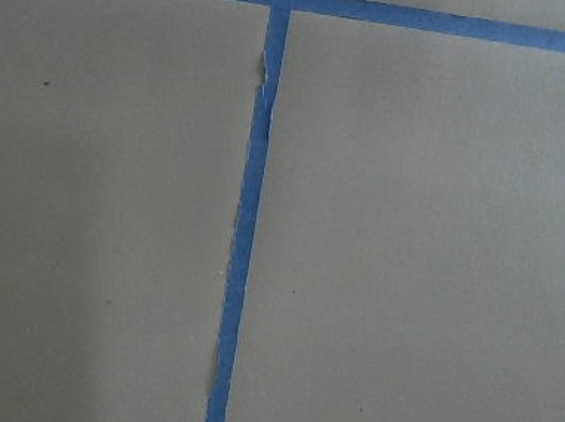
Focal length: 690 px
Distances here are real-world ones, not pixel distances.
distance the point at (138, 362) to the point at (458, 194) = 185 millimetres
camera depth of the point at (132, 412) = 355 millimetres
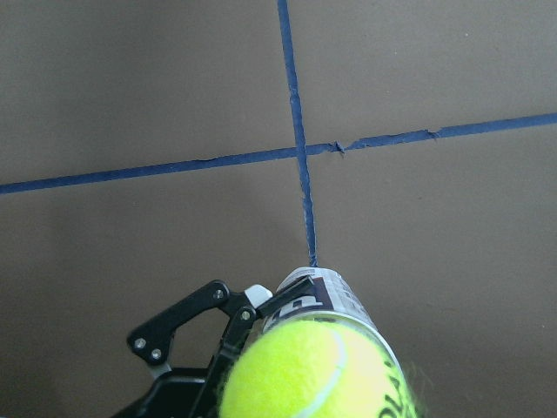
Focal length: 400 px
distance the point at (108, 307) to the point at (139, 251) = 67 millimetres
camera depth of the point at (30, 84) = 429 millimetres
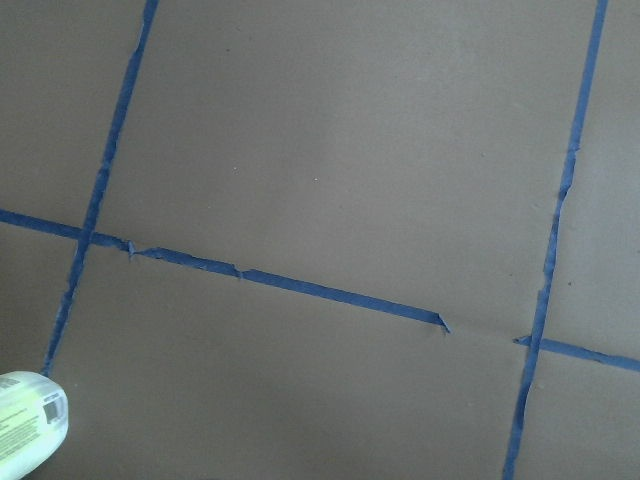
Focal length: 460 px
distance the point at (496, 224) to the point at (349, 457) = 238 millimetres
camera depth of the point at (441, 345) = 399 millimetres
